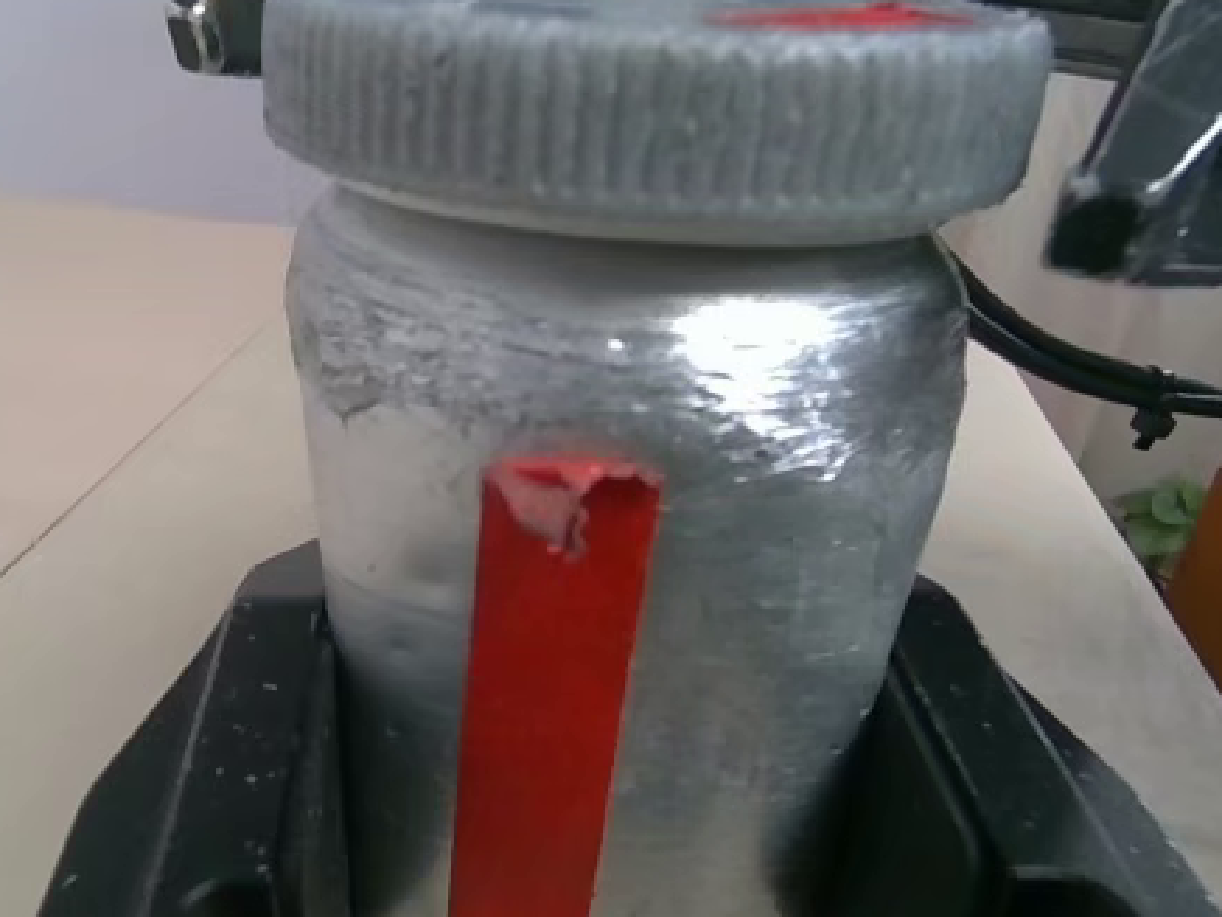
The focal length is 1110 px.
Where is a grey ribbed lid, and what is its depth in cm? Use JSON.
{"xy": [640, 105], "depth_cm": 5.2}
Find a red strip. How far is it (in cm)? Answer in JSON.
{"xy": [564, 522], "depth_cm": 5.8}
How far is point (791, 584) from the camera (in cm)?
6.1
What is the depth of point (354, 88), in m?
0.057
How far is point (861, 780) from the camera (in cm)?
7.4
